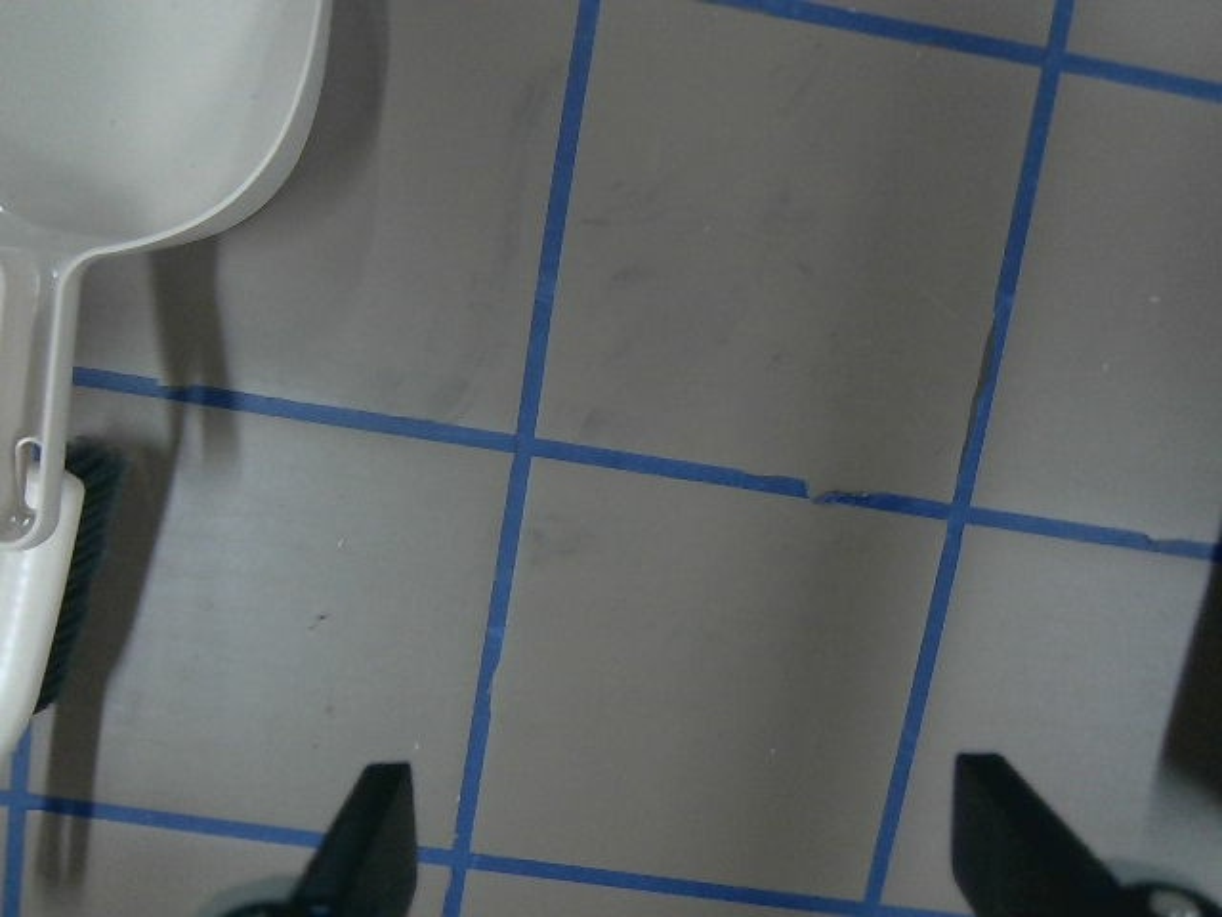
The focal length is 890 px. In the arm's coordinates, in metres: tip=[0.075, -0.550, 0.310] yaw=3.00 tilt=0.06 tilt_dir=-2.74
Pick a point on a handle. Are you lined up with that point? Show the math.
Handle: at (35, 285)
Spot straight below the gripper: (613, 528)
Offset right in the picture ≈ -0.248 m
Offset up in the picture ≈ 0.124 m
Picture right, in the arm's axes = (cos(yaw), sin(yaw)) = (cos(3.00), sin(3.00)) = (-0.990, 0.141)
Picture up, in the arm's axes = (-sin(yaw), cos(yaw)) = (-0.141, -0.990)
Move = offset right * picture right + offset up * picture up = -0.248 * (-0.990, 0.141) + 0.124 * (-0.141, -0.990) = (0.228, -0.158) m
New position = tip + move = (0.075, -0.550) + (0.228, -0.158) = (0.303, -0.708) m
Distance to move = sqrt(0.228^2 + (-0.158)^2) = 0.277 m
Lined up (within 0.02 m)? 0.277 >= 0.02, so no
